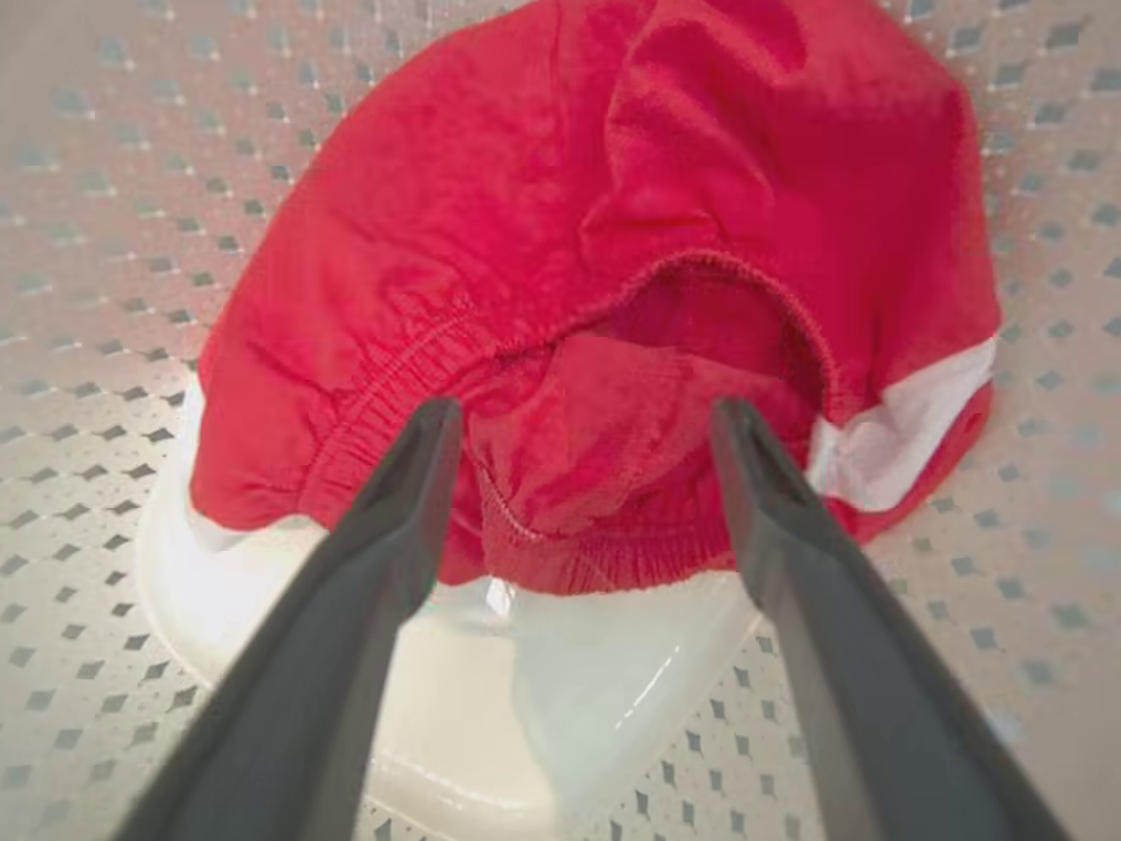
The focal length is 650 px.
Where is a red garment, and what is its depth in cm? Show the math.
Position in the image: (628, 221)
Endpoints: (516, 11), (644, 585)
Apparent size = sqrt((644 - 516)^2 + (585 - 11)^2) = 588 px
Actual size ≈ 15.2 cm
Depth = focal length * actual size / apparent size = 650 * 15.2 / 588 = 16.8 cm
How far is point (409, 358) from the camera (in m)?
0.170
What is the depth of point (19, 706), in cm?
15.9
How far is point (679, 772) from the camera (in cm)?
17.9
